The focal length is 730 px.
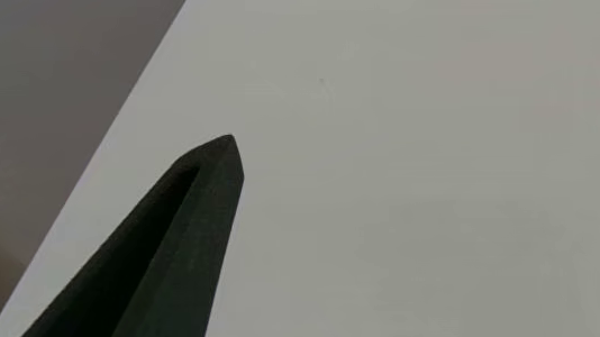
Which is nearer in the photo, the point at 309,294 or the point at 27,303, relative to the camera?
the point at 309,294

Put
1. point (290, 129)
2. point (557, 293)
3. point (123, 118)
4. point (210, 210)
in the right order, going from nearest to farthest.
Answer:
point (210, 210) < point (557, 293) < point (290, 129) < point (123, 118)

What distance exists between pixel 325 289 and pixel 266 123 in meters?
0.157

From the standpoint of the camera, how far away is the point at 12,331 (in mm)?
395

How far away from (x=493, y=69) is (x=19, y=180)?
0.726 metres

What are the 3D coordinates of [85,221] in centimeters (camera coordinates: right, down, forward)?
(-11.9, 3.1, 45.7)

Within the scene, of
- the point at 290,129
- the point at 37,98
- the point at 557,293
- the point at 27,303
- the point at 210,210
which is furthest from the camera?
the point at 37,98

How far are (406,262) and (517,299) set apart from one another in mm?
64

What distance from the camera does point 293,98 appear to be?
1.705 ft

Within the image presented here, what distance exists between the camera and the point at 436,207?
1.345ft

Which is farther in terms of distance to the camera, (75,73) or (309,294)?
(75,73)

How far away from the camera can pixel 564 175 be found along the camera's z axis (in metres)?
0.409

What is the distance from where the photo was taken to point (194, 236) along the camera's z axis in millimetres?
100

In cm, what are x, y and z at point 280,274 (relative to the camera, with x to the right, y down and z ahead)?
(-0.9, 5.6, 39.4)

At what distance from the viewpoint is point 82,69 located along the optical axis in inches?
35.01

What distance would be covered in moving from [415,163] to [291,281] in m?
0.111

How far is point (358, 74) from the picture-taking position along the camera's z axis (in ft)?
1.736

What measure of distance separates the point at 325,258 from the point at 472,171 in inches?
4.15

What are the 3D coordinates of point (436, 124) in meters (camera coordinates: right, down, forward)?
(0.089, -0.029, 0.468)

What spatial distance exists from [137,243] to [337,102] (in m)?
0.417

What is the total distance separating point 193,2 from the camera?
0.661 metres

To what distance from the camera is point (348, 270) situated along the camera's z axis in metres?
0.387
